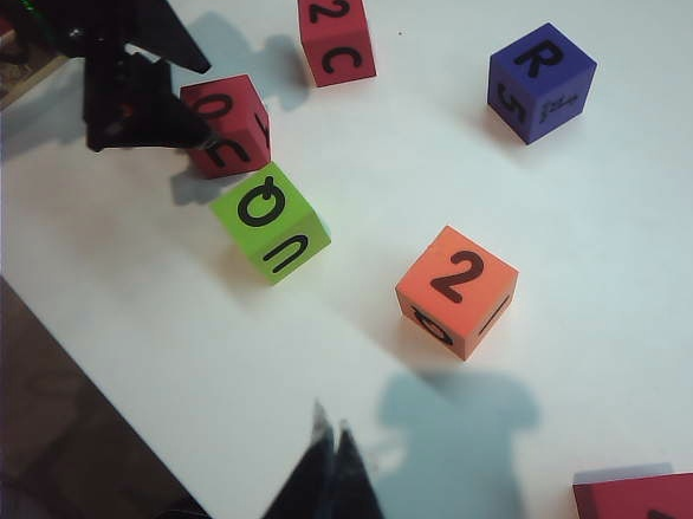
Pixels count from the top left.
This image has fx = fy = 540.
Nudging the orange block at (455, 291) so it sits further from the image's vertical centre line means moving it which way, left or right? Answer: right
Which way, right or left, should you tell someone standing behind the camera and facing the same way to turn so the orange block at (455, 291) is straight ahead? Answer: right
